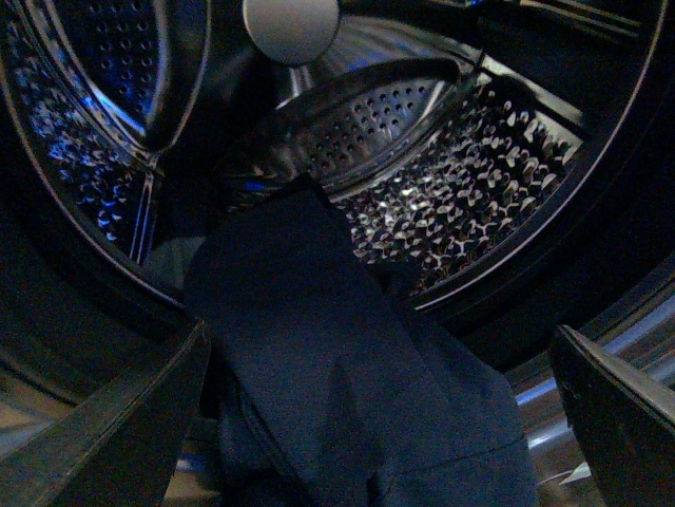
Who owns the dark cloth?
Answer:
Can't tell from the photo
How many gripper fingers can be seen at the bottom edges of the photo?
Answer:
Two
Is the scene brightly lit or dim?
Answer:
It is dim
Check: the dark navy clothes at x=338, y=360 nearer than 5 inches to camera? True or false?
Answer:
false
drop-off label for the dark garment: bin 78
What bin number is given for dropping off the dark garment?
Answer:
The dark garment should go in bin 78.
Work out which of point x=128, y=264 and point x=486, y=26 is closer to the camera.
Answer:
point x=128, y=264
